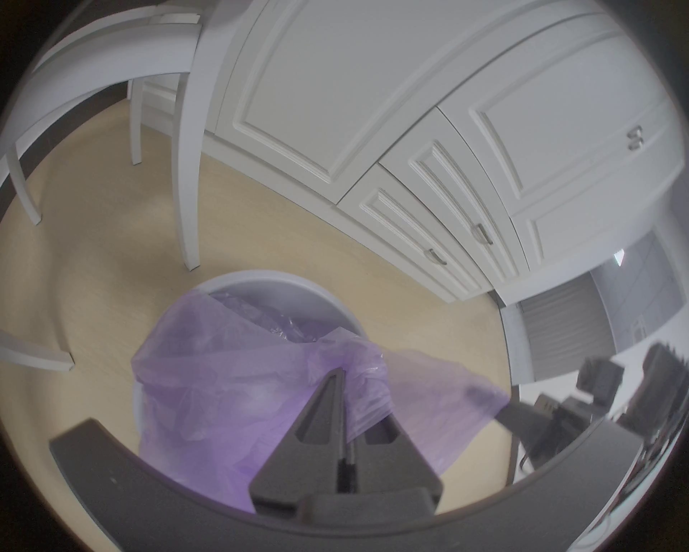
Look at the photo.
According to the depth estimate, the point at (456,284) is 759 mm from the camera.
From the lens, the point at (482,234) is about 502 mm away.
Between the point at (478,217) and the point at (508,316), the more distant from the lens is the point at (508,316).
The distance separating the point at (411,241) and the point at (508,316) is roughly 2826 mm.
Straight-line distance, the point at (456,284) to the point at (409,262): 267 mm.
